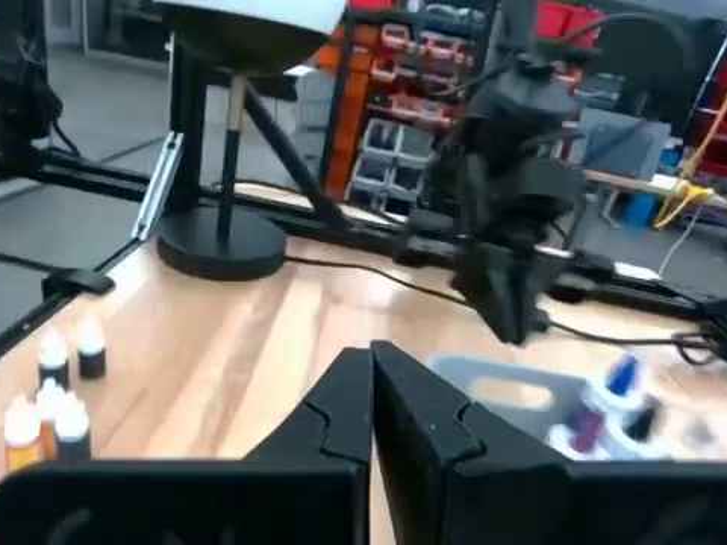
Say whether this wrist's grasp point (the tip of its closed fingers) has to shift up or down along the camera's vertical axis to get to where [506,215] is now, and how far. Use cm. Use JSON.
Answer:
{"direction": "up", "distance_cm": 6.6}

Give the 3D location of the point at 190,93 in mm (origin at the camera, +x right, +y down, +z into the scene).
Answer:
(-211, -219, 585)

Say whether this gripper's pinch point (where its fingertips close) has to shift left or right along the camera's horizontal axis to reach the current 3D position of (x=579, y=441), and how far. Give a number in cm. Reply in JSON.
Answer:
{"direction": "right", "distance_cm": 10.2}

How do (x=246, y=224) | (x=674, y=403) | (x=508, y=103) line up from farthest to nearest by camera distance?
(x=246, y=224) > (x=674, y=403) > (x=508, y=103)

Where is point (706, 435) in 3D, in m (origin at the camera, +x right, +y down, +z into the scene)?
(0.303, 0.145, 0.461)

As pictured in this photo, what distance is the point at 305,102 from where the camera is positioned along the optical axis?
99.24 inches

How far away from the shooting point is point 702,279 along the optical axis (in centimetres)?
306.8

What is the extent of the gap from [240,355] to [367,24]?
209.3 cm

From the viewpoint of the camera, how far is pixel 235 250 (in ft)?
1.758

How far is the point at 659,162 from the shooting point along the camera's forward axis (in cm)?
221.6

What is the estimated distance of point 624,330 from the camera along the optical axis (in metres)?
0.615

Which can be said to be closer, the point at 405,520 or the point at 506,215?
the point at 405,520

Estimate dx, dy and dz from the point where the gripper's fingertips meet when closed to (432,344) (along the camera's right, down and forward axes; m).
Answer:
(0.066, 0.052, 0.388)

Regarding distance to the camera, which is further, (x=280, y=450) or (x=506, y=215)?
(x=506, y=215)

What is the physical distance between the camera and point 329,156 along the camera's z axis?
2463 mm

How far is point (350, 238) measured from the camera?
2.183 ft

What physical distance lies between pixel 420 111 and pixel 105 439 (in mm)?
1990

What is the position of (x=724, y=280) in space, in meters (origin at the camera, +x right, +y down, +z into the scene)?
(2.142, 0.050, 3.109)

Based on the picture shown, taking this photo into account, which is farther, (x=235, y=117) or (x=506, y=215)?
(x=235, y=117)

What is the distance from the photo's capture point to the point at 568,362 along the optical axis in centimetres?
52.4

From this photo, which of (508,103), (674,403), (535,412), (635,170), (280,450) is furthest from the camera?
(635,170)

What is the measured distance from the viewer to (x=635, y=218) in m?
3.264

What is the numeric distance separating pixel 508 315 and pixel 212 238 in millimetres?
335

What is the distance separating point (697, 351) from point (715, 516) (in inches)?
25.93

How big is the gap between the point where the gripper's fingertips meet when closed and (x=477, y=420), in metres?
0.041

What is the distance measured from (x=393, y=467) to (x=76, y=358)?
362mm

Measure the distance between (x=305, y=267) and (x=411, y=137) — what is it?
166.0 cm
